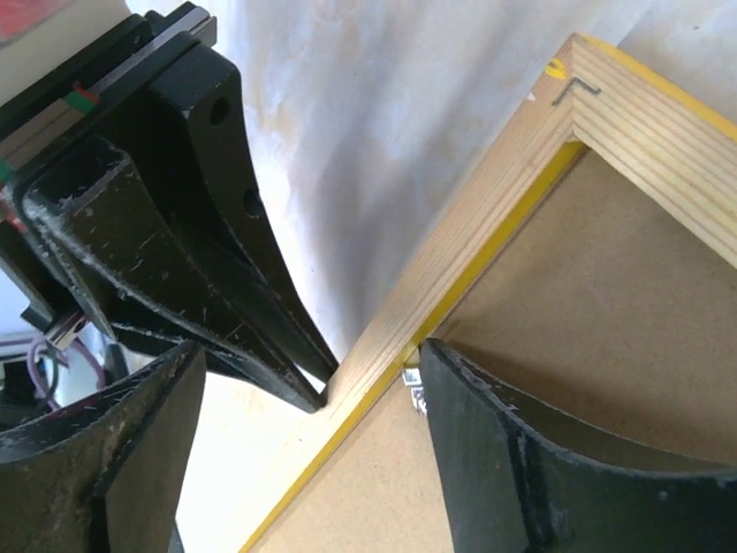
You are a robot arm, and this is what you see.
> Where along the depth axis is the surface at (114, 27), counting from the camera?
Approx. 112 mm.
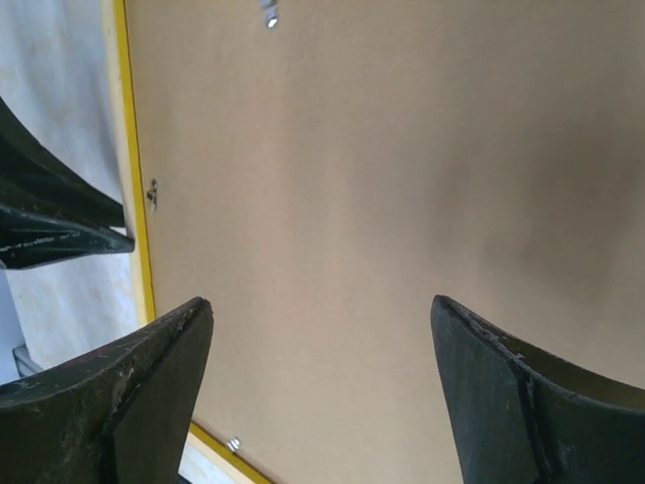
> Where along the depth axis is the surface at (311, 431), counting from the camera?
Approx. 269 mm.
